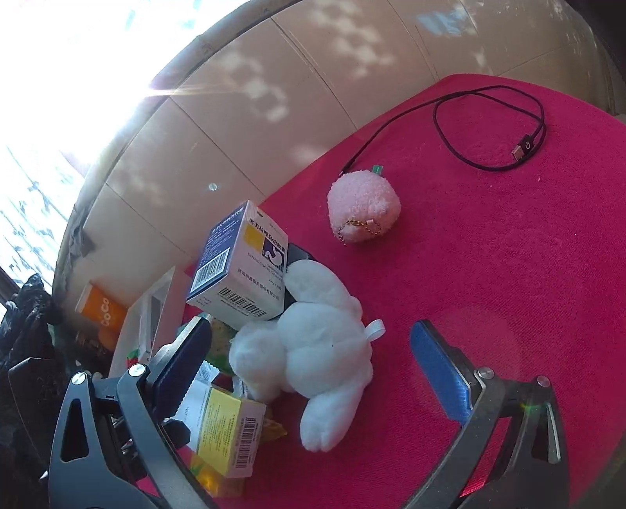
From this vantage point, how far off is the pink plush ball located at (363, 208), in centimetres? Estimated at 18cm.
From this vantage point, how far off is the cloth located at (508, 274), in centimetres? Estimated at 11cm.
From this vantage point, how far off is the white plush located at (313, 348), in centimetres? Estimated at 13cm.
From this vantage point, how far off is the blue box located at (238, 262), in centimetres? Estimated at 14cm.
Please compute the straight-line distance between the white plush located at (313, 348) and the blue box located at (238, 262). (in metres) Just about 0.07m.
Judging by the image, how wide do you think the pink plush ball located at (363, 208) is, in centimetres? 6cm wide.
